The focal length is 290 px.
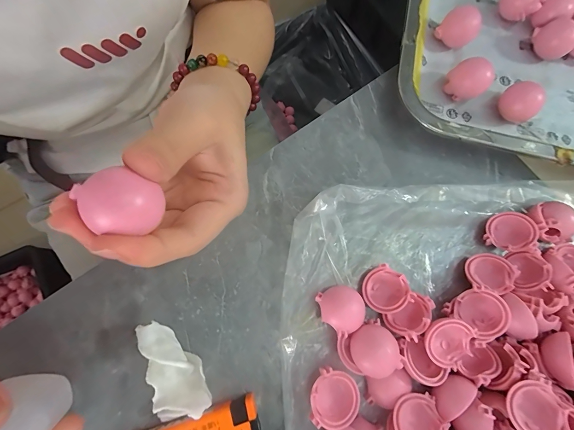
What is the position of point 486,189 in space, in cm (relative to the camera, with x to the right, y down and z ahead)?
(15.4, -2.0, 21.8)

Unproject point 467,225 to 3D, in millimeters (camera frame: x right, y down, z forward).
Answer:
(135, 8, 213)

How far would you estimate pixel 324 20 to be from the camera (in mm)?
877

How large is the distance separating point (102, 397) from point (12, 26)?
0.231 meters

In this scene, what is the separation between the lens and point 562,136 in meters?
0.231

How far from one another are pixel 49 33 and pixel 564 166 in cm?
36.8

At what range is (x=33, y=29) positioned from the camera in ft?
0.626

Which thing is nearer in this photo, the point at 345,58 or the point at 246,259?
the point at 246,259

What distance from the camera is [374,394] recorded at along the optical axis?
0.178m

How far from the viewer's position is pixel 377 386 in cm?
17.8

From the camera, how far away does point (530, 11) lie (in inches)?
9.36

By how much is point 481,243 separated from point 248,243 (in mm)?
170

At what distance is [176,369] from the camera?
175 mm

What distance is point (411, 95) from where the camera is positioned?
0.213m

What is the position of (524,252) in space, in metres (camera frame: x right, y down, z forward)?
(0.165, 0.026, 0.196)

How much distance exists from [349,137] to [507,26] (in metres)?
0.188

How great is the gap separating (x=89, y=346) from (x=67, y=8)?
8.30 inches

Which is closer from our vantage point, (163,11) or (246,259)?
(246,259)

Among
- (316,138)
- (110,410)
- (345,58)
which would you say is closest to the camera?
(110,410)

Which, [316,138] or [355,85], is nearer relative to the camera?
[316,138]

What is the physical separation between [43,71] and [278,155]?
0.176 meters

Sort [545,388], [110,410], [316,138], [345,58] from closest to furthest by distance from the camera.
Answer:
[545,388]
[110,410]
[316,138]
[345,58]

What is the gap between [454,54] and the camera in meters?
0.247
